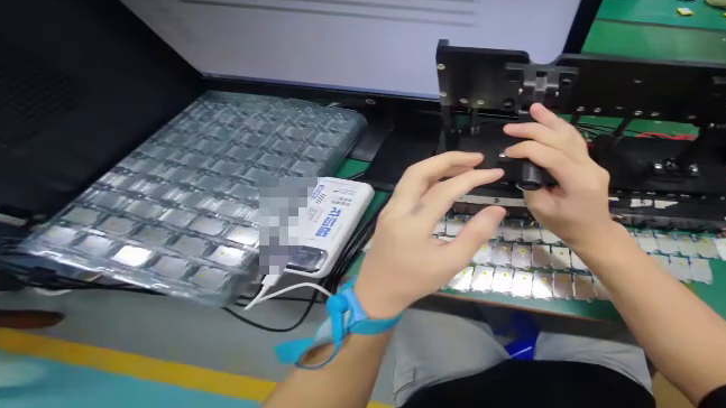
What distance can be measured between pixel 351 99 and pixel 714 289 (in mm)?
553

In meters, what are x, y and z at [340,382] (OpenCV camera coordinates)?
(-0.011, 0.175, 0.302)

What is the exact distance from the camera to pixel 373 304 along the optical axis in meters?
0.25

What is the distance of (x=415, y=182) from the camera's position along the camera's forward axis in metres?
0.23

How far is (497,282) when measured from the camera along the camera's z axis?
1.210 ft

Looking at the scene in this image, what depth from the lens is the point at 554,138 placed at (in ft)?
0.70

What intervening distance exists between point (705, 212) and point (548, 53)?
28.8 cm

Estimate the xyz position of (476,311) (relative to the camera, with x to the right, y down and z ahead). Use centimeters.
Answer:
(20.6, 26.4, 64.6)

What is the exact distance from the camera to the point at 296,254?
0.42 metres

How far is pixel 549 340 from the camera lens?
55.6 centimetres

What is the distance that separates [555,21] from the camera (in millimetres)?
246

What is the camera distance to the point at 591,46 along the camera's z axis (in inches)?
22.32

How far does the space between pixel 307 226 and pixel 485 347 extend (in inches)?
15.61

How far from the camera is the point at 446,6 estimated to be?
0.27 metres

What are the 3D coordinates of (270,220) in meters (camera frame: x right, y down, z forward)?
(-0.096, 0.021, 0.454)

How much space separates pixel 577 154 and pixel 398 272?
0.16 m

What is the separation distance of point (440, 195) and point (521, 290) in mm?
234
